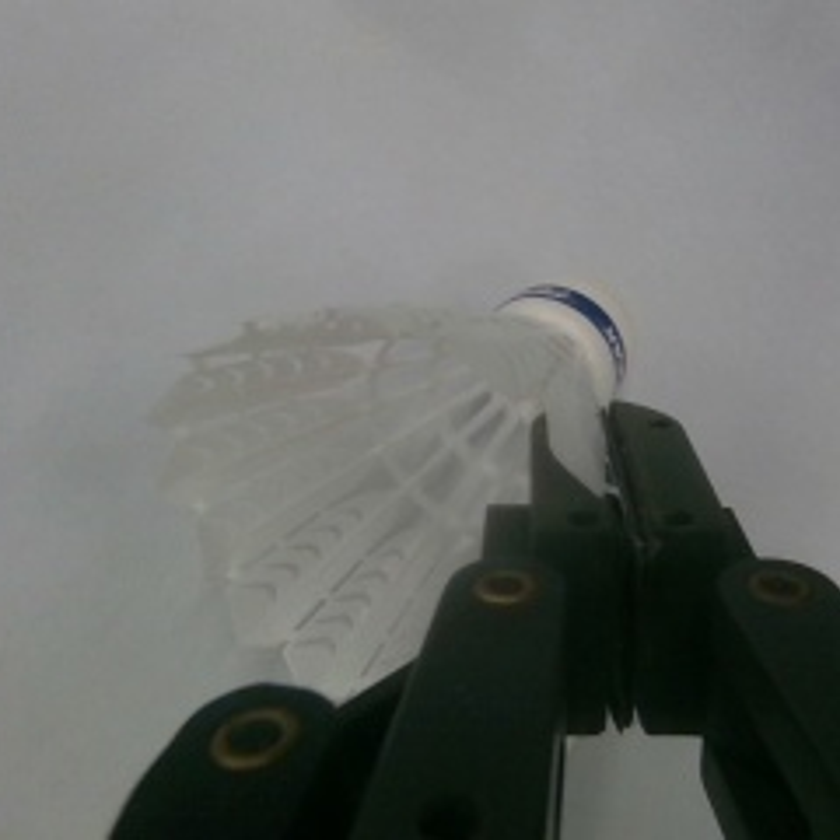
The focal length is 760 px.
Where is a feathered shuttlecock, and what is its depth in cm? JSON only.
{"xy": [348, 418], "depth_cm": 12.5}
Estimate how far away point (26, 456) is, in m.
0.126
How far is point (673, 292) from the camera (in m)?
0.177
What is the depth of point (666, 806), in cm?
13.5
